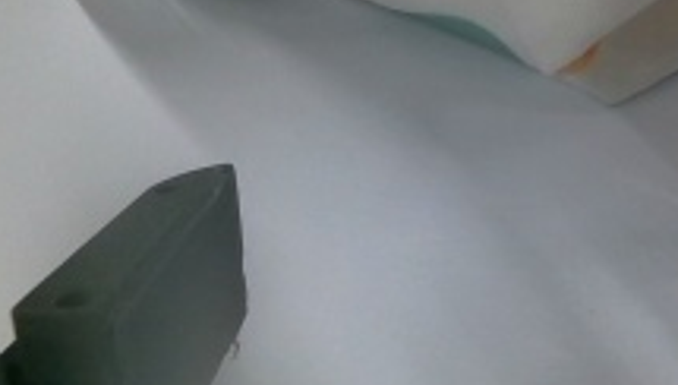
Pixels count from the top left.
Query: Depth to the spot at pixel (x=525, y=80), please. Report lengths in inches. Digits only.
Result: 7.6
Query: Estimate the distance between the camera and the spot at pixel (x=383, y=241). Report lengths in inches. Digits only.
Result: 6.9
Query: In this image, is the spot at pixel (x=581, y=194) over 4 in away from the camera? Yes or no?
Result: Yes
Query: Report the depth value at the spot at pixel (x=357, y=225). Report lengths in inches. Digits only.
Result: 7.1
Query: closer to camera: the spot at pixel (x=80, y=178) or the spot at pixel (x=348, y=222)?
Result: spot at pixel (x=348, y=222)
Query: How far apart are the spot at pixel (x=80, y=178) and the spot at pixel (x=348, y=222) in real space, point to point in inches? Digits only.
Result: 3.2
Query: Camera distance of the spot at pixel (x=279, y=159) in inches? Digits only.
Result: 7.7
